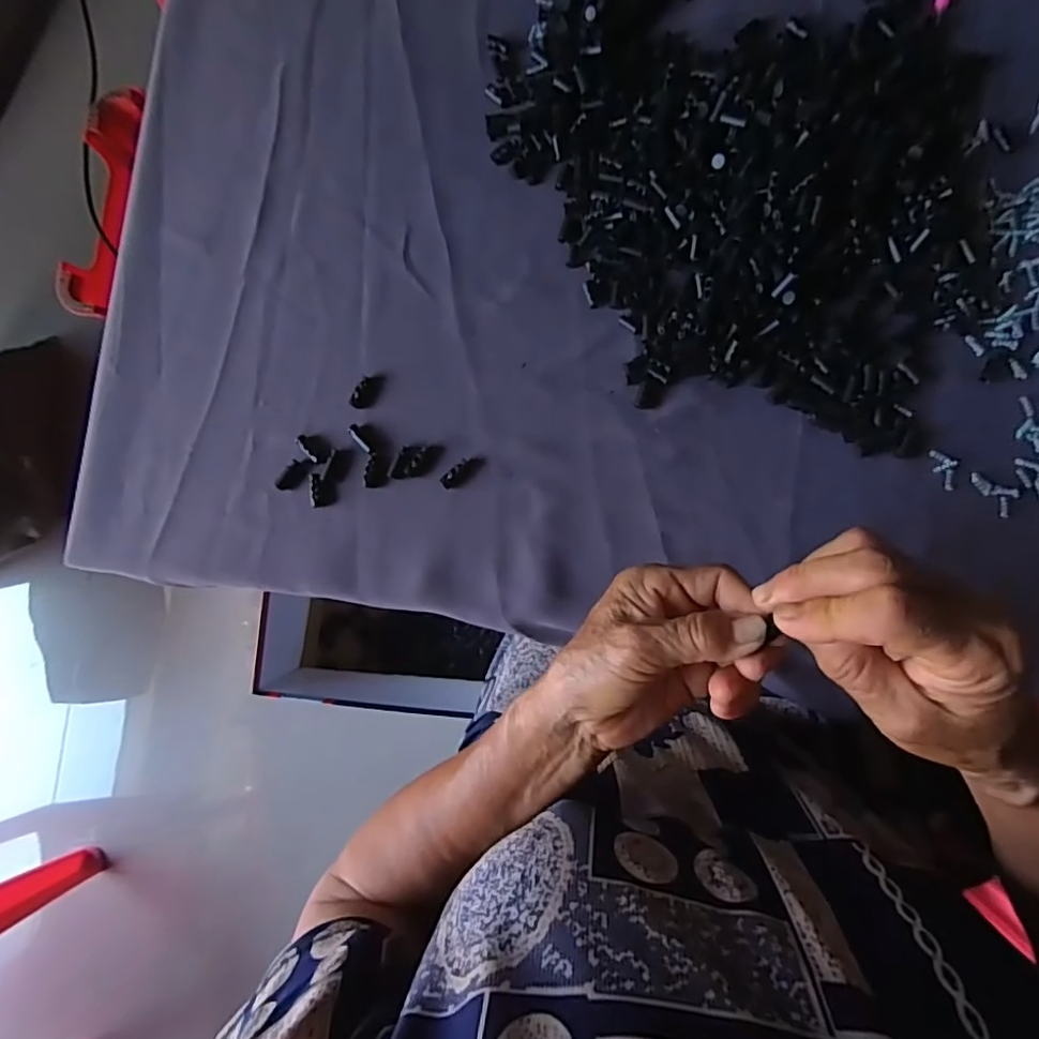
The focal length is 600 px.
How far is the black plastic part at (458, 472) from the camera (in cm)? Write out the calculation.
Endpoints: (443, 487), (473, 460)
Physical size: about 2.8 cm
Size in pixels = sqrt((473 - 443)^2 + (487 - 460)^2) = 40 px
Distance from the camera = focal length * physical size / size in pixels = 600 * 2.8 / 40 = 42.0 cm
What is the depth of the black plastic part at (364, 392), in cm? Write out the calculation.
Endpoints: (375, 374), (357, 409)
Physical size: about 2.9 cm
Size in pixels = sqrt((375 - 357)^2 + (409 - 374)^2) = 39 px
Distance from the camera = focal length * physical size / size in pixels = 600 * 2.9 / 39 = 44.6 cm
